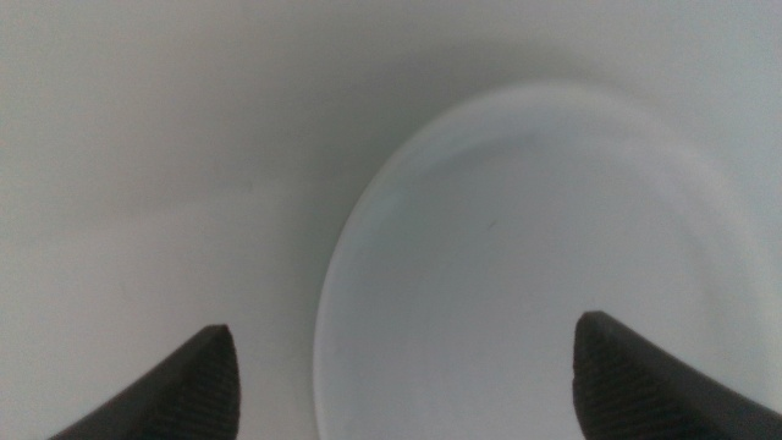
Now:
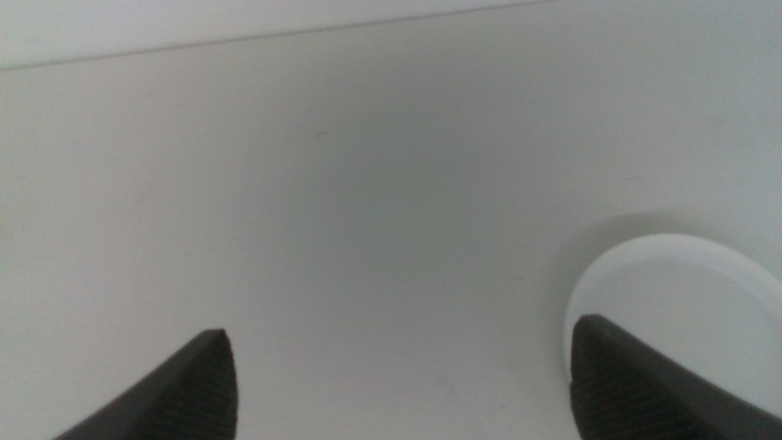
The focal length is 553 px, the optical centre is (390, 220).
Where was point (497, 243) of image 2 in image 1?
[229, 93]
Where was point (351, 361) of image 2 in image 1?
out of view
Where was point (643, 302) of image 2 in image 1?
[509, 221]
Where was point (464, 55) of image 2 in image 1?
out of view
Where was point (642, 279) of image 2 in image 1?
[510, 175]
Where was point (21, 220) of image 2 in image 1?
out of view
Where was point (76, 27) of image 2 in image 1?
out of view
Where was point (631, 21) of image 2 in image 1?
out of view
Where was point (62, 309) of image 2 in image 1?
out of view
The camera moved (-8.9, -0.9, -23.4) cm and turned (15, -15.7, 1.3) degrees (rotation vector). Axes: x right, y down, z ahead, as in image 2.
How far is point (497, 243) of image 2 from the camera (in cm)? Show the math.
Match in image 1: (229, 93)
Lens distortion: small
Corrected for the turn = (229, 93) rotated by (-15, 15.7, -1.3) degrees = (386, 245)
Disparity in x = 386 − 497 = -111 px
Pixels from centre = 386 − 390 = -4 px
Depth = (focal length × move right − pixels from centre × move ahead) ÷ disparity = (553 × (-8.9) − (-4) × (-23.4)) ÷ (-111) = (-4921.7 − 93.6) ÷ (-111) = -5015.3 ÷ (-111) = 45.2 cm
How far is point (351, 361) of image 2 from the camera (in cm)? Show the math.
Match in image 1: out of view, so can't triangulate
Depth by eye ≈ 40.0 cm
